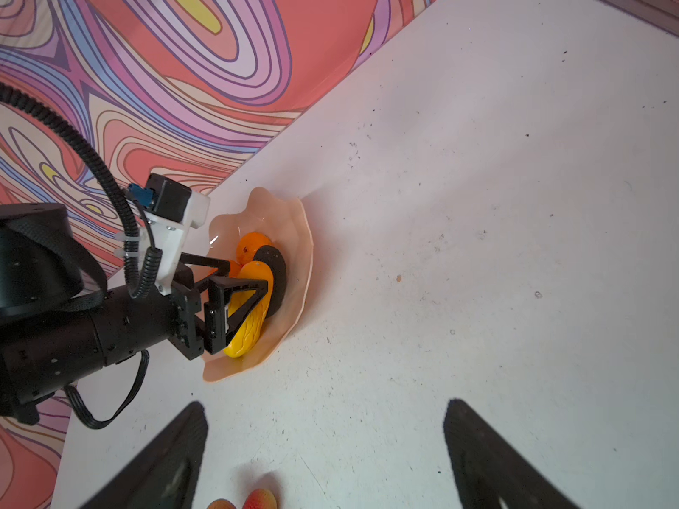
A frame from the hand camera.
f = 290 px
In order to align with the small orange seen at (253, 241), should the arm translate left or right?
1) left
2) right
1
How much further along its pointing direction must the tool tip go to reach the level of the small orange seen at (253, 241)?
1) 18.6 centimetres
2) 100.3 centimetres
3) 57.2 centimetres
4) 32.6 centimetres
4
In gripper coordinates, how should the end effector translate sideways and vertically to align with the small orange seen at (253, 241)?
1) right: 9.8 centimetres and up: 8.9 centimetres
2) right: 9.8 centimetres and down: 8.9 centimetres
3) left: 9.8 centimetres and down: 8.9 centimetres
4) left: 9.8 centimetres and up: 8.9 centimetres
3
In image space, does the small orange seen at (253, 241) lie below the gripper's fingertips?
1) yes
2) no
2
